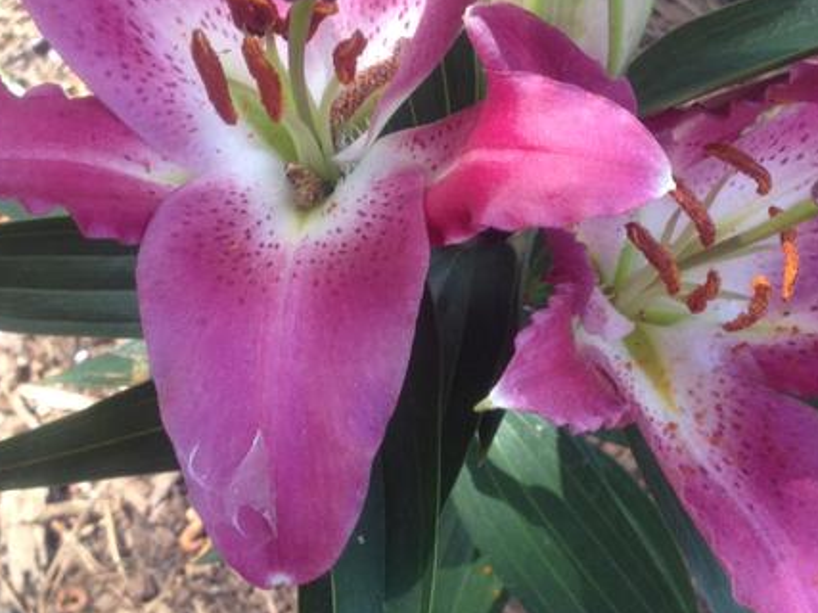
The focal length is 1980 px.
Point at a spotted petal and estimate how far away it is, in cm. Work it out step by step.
Location: (284, 353)
Edge pixels: (257, 583), (280, 173)
Size in pixels = √((280 − 257)² + (583 − 173)²) = 411 px
Actual size ≈ 7.8 cm
Distance = focal length × actual size ÷ size in pixels = 1980 × 7.8 ÷ 411 = 37.6 cm
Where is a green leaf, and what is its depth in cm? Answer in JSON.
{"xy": [387, 596], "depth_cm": 42.7}
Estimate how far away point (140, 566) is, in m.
0.682
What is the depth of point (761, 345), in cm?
43.6
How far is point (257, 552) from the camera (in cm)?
35.2
